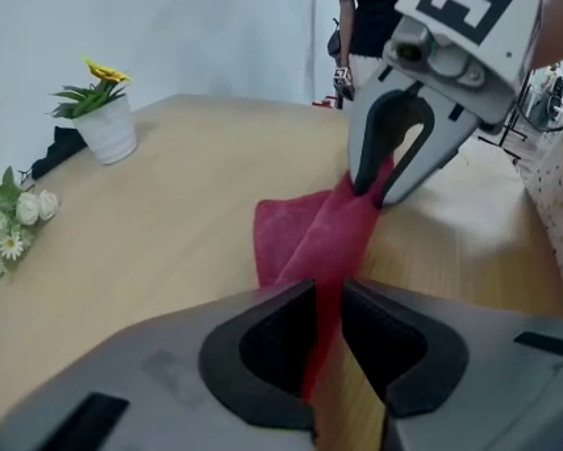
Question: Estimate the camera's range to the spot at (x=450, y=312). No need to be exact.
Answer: 55 mm.

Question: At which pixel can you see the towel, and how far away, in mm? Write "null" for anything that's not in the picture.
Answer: (x=296, y=230), 159 mm

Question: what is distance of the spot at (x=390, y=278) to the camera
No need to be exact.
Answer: I'd say 125 mm.

